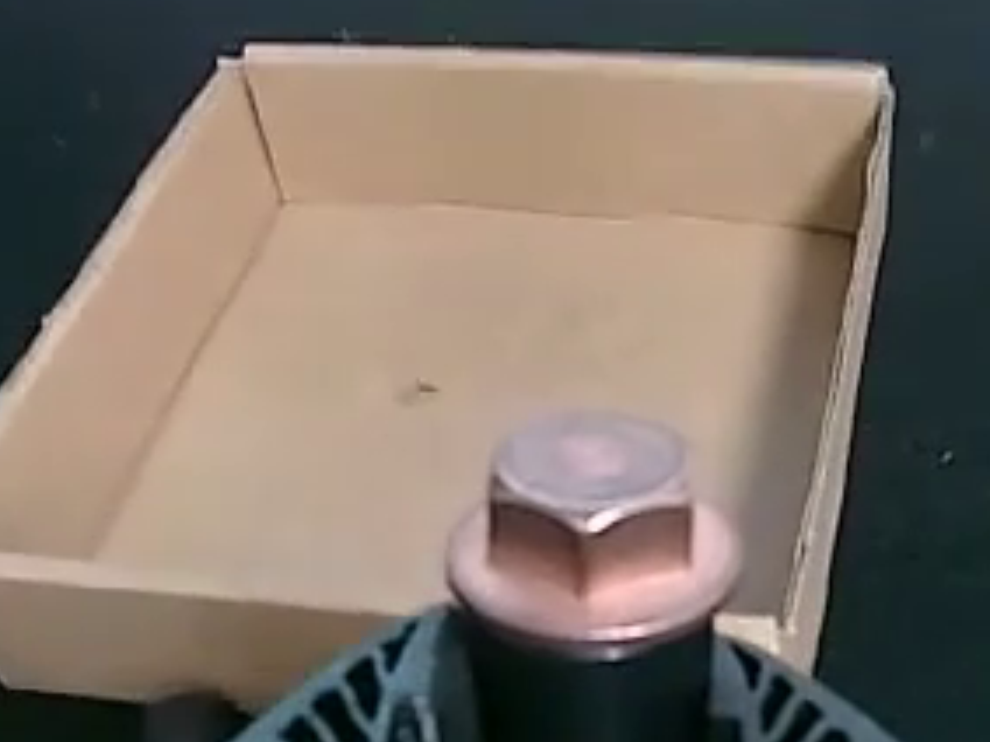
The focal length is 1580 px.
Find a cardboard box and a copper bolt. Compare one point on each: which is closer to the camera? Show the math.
Cardboard box: pixel (379, 253), depth: about 37.3 cm
Copper bolt: pixel (589, 544), depth: about 11.2 cm
Compare the depths: 11.2 < 37.3
Closer: copper bolt
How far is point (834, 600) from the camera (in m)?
0.297
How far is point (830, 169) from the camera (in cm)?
35.0
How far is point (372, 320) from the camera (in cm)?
35.8
